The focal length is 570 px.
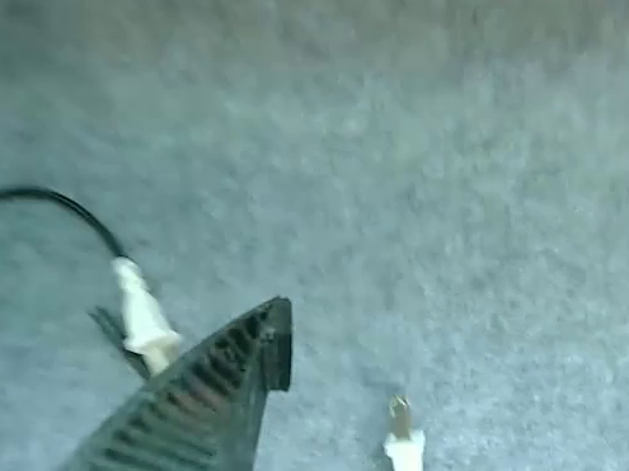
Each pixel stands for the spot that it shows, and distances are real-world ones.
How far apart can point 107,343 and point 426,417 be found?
14.0 centimetres

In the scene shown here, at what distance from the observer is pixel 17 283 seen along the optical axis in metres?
0.26

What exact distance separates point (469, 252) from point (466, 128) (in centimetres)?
5.8

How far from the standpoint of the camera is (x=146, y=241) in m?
0.26

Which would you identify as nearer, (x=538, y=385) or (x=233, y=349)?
(x=233, y=349)

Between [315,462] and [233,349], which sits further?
[315,462]

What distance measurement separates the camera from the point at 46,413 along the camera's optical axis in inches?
9.78

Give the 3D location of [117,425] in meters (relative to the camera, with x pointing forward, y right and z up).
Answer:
(0.091, -0.030, -0.029)

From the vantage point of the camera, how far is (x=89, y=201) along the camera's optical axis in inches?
10.26

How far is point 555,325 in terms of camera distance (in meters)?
0.25

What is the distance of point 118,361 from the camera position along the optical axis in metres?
0.25

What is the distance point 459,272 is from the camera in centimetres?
25.6

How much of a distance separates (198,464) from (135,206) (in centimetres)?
19.1

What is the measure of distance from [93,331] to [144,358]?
1.01 inches

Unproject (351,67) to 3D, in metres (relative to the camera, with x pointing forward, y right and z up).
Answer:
(0.268, 0.017, 0.080)

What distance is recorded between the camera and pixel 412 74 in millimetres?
268

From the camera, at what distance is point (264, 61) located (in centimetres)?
26.8

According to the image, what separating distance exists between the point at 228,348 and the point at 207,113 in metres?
0.18

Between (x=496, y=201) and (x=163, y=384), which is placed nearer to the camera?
(x=163, y=384)

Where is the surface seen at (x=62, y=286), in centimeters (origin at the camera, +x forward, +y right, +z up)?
(25.6, -10.9, -2.2)

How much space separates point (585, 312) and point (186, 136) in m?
0.20
